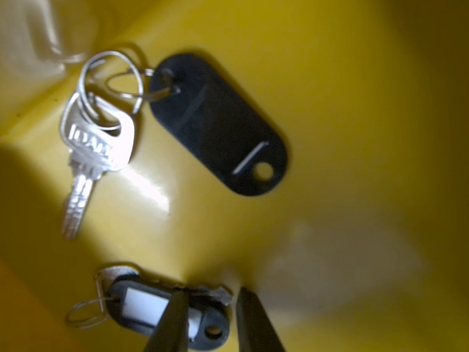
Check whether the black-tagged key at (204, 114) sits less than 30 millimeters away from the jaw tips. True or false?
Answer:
false
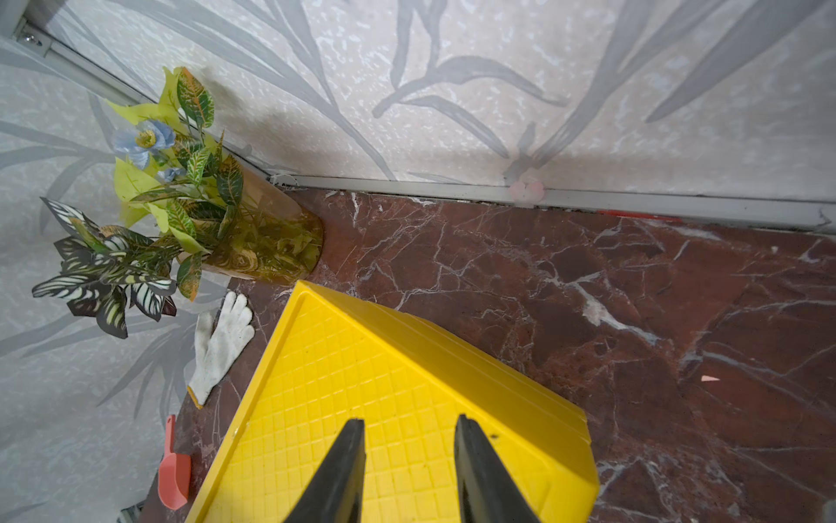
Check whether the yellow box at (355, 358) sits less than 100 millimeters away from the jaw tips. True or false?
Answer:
true
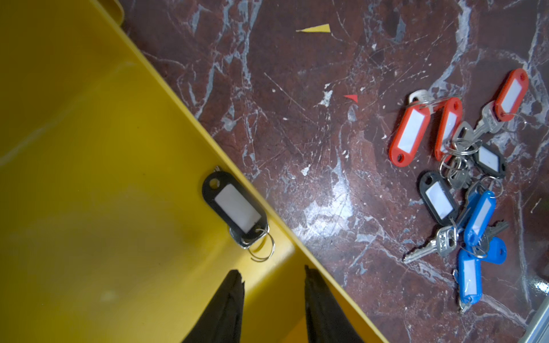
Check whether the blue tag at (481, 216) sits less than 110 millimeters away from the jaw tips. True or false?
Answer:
false
